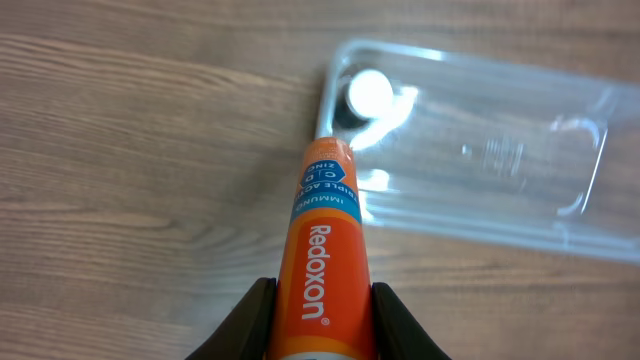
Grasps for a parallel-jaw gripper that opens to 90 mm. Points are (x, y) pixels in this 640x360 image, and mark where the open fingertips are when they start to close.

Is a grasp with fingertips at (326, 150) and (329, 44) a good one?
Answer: No

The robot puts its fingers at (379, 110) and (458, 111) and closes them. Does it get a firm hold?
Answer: No

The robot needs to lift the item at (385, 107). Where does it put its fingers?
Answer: [[344, 66], [378, 131]]

